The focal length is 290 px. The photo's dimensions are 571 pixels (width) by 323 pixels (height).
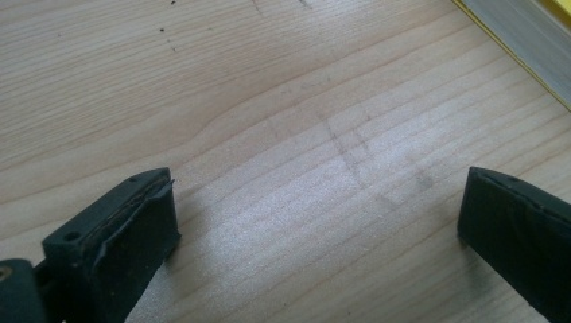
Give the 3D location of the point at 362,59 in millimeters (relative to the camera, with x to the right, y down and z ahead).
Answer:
(33, -44, 125)

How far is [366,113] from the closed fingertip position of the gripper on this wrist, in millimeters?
34

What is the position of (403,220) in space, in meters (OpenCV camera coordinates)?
(0.040, 0.020, 0.100)

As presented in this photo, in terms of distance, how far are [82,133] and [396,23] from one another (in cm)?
14.0

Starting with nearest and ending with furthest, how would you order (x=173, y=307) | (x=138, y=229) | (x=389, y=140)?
1. (x=138, y=229)
2. (x=173, y=307)
3. (x=389, y=140)

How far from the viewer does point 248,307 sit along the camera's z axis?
90mm

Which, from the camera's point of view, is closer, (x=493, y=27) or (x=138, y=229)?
(x=138, y=229)

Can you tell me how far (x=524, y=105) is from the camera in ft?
0.381

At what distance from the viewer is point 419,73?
12.2 cm

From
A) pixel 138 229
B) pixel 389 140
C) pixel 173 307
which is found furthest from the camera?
pixel 389 140

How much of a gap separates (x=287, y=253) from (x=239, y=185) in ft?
0.096

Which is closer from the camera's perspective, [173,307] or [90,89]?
[173,307]

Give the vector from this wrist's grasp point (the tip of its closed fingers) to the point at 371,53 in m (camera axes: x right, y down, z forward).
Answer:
(0.027, -0.054, 0.013)

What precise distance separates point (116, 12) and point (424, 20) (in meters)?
0.143

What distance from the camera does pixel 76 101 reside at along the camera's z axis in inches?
4.63

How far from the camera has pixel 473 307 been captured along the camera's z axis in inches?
3.53

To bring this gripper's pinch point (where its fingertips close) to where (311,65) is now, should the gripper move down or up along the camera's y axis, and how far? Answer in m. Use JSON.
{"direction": "up", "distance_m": 0.048}

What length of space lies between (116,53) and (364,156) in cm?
11.4

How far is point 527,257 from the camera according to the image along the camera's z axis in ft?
0.218

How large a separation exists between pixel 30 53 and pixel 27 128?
38 millimetres

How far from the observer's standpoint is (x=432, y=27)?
0.431 feet

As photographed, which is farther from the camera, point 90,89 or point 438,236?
point 90,89

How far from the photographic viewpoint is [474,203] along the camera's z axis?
0.081 metres

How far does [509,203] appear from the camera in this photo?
0.229 feet

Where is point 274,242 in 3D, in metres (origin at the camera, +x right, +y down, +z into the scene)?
(-0.004, 0.027, 0.097)

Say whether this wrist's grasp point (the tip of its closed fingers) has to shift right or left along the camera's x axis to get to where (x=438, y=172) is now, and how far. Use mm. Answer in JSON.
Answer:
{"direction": "right", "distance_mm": 46}

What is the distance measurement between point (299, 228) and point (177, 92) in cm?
7.3
